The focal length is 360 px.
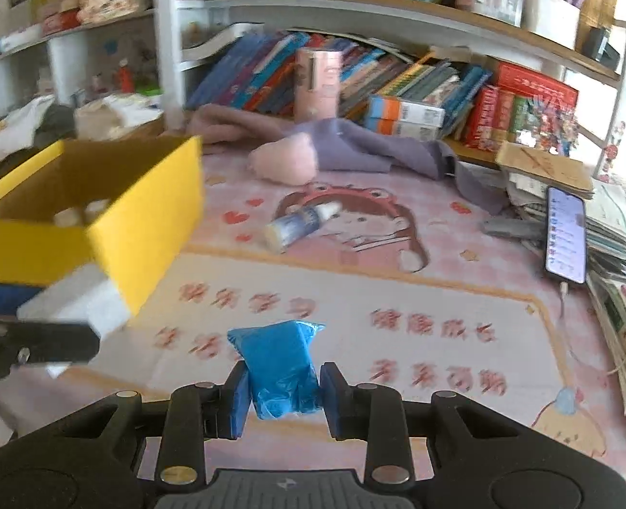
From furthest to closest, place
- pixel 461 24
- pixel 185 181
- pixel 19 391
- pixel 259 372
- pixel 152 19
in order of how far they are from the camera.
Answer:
pixel 152 19 > pixel 461 24 > pixel 185 181 > pixel 19 391 > pixel 259 372

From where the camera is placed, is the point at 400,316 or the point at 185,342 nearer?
the point at 185,342

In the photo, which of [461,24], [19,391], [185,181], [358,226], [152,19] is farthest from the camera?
[152,19]

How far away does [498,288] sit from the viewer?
40.3cm

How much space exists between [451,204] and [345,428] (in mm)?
540

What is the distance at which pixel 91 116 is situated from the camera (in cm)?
53.3

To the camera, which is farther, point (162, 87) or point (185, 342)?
point (162, 87)

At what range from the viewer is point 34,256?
26.2 cm

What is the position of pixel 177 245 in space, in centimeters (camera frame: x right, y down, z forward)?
(-15.8, -1.2, 40.0)

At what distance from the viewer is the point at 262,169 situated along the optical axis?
21.72 inches

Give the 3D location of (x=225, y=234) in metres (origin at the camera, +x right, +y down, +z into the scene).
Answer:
(-0.109, -0.026, 0.443)

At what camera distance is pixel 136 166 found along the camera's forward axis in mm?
429

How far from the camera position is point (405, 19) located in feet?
2.278

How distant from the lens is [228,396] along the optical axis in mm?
96

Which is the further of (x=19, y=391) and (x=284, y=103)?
(x=284, y=103)

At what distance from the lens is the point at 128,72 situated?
67.3cm

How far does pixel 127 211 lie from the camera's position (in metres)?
0.284

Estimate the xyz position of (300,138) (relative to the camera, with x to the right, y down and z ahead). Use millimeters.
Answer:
(-17, -177, 529)

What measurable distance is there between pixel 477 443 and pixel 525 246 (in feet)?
1.700

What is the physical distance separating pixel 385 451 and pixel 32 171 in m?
0.524

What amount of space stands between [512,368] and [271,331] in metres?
0.288

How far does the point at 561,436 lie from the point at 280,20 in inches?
37.90

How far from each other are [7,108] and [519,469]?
4.866 ft
